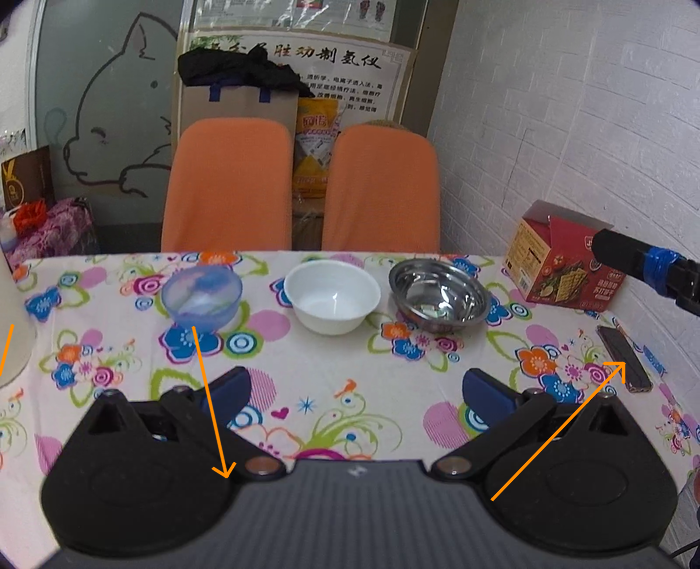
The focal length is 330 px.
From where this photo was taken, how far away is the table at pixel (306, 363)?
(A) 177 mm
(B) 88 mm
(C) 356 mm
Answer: C
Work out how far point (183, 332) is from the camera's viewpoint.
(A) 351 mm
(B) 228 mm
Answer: A
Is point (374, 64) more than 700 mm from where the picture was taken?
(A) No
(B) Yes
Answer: B
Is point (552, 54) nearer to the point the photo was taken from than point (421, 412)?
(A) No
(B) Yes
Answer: A
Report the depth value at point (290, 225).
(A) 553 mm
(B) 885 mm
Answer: B
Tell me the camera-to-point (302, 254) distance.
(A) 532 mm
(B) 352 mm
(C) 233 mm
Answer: A
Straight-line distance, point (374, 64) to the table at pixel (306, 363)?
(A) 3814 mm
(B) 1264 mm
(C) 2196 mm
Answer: B
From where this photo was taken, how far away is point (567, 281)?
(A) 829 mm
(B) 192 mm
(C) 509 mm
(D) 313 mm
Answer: C
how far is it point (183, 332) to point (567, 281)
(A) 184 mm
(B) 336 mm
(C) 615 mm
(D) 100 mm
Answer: C
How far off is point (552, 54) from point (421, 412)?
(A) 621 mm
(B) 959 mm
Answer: B
